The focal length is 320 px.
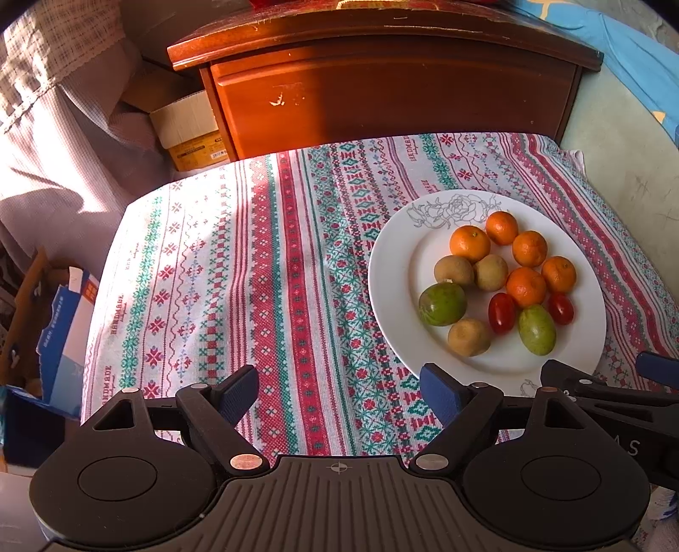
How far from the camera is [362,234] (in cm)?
26.4

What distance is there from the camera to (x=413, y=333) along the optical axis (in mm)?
209

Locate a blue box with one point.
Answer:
(63, 335)

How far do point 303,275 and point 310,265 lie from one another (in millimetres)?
11

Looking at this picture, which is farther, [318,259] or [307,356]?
[318,259]

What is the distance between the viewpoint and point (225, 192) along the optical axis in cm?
31.0

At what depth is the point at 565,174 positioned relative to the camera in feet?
0.990

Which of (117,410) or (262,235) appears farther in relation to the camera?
(262,235)

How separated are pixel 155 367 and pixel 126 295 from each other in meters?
0.090

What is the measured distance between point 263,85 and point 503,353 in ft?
1.084

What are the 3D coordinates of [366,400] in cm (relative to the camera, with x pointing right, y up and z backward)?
(1.6, -7.0, -19.9)

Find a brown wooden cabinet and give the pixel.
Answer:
(382, 98)

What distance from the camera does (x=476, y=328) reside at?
0.615 ft

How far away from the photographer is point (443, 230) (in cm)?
26.0

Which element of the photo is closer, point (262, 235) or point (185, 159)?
point (262, 235)

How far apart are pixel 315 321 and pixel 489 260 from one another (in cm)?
13.8

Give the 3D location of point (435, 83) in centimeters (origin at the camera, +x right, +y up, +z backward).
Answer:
(10.3, 23.0, -28.0)

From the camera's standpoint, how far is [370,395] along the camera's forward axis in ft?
0.658

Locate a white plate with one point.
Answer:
(391, 271)

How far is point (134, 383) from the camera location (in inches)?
8.24
